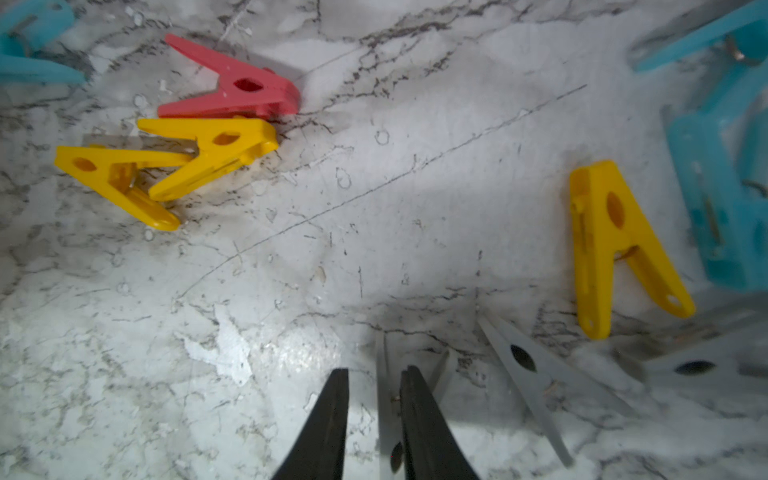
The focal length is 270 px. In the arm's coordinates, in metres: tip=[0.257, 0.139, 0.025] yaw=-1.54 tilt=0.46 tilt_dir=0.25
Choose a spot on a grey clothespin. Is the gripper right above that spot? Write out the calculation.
Grey clothespin: at (385, 370)
Going straight down, the gripper lands at: (380, 365)
Offset right in the picture: about 0.002 m
Offset up in the picture: about -0.002 m
Picture right, in the arm's axes = (cos(yaw), sin(yaw)) = (cos(-1.54), sin(-1.54)) = (0.031, -1.000)
Picture up, in the arm's axes = (-sin(yaw), cos(yaw)) = (1.000, 0.031)
Move = offset right * picture right + offset up * picture up = 0.002 * (0.031, -1.000) + (-0.002) * (1.000, 0.031) = (-0.002, -0.002) m
New position = tip + move = (0.257, 0.139) + (-0.002, -0.002) = (0.255, 0.137) m
Distance to move = sqrt((-0.002)^2 + (-0.002)^2) = 0.003 m
Lined up (within 0.02 m)? 0.003 < 0.02, so yes
